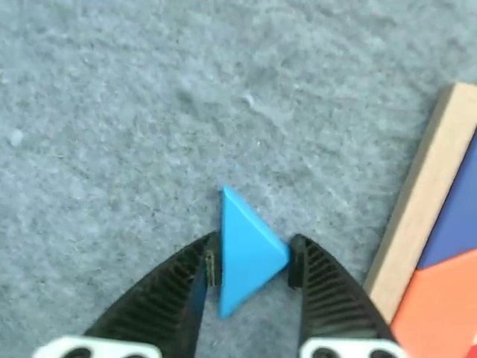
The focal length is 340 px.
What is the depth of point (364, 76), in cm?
11.1
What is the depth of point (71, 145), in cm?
12.7
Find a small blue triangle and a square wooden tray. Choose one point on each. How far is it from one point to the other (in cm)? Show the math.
Small blue triangle: at (245, 254), depth ≈ 11.2 cm
Square wooden tray: at (417, 216), depth ≈ 10.6 cm
Difference across the image ≈ 5.6 cm
Depth difference = 11.2 - 10.6 = 0.6 cm
Total distance = √(difference across the image² + depth difference²) = √(5.6² + 0.6²) = 5.6 cm
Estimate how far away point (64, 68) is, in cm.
12.4
